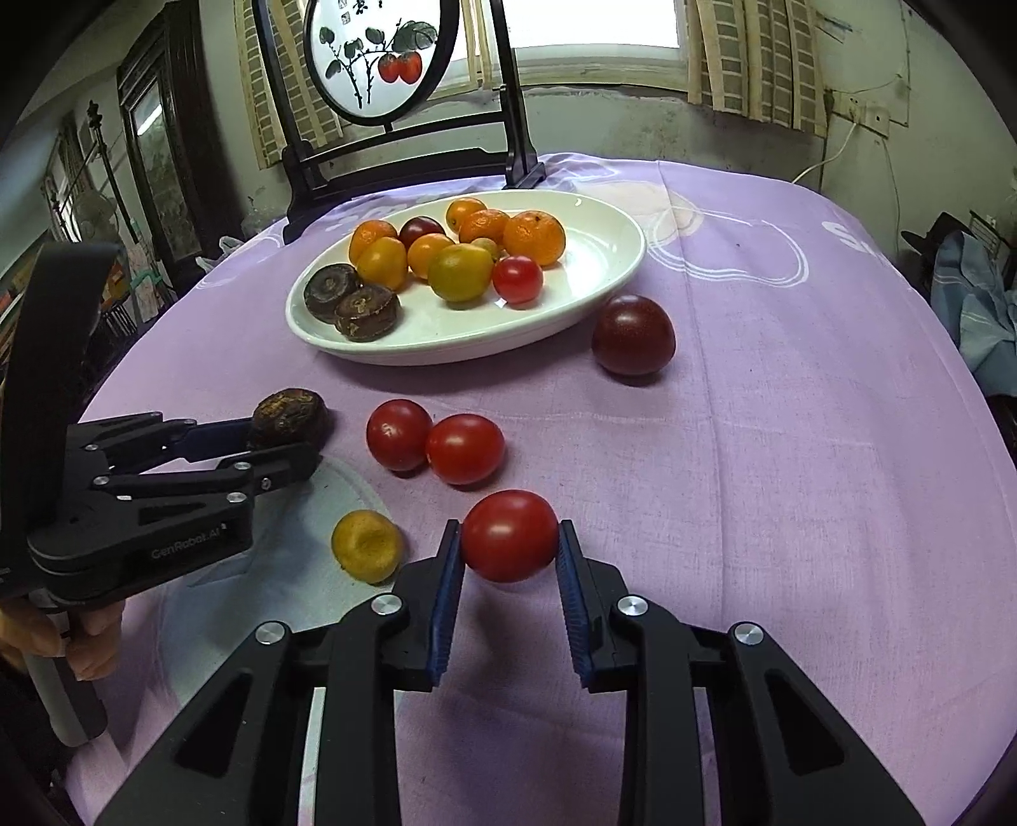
Operator: I'm trying to figure out which is smaller in real life, the dark purple fruit at (633,333) or the red tomato at (509,535). Which is it?
Robot: the red tomato
Operator: The dark purple fruit at (633,333) doesn't move. Which direction in the frame, up or down, does the small yellow fruit at (367,546) have to travel to reach it?
Robot: up
Operator: As the image shows it, is the small yellow fruit at (367,546) left or right of the dark purple fruit at (633,333)?
Robot: left
Operator: Along the camera's axes, how far is it from the red tomato at (509,535) to the dark purple fruit at (633,333) in each of left/right, up/down and forward/back?
Robot: 6 centimetres to the right, then 7 centimetres up, then 6 centimetres forward
